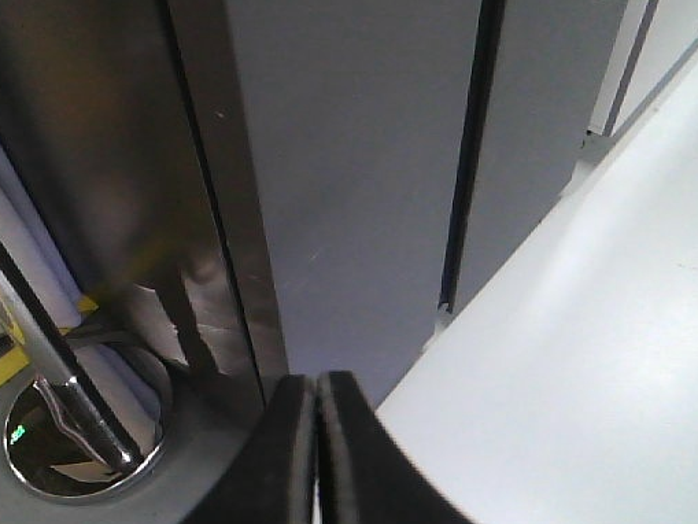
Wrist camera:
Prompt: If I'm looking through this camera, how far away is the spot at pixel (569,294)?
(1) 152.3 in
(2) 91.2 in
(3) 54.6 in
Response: 3

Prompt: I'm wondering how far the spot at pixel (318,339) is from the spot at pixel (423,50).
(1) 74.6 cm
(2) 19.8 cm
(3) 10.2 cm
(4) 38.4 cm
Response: 4

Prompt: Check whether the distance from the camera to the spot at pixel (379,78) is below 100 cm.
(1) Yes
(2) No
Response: 1

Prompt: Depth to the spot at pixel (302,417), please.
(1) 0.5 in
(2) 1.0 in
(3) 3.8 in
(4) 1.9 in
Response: 3

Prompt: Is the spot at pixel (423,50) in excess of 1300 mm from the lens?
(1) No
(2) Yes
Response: 1

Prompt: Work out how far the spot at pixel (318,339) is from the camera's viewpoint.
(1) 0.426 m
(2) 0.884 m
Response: 2

